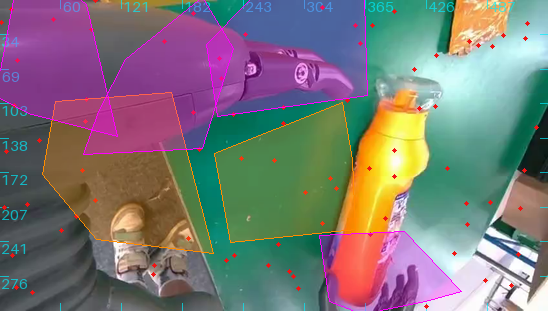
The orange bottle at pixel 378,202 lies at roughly thirty-one centimetres from the camera.
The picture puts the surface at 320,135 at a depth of twenty-nine centimetres.
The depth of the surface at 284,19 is twenty-one centimetres.
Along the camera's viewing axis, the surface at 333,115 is twenty-eight centimetres out.
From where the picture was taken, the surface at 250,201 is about twenty-eight centimetres away.
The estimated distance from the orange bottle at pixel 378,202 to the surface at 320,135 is ten centimetres.
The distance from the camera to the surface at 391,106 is twenty-eight centimetres.
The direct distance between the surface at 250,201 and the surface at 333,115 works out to twelve centimetres.
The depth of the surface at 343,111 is twenty-nine centimetres.
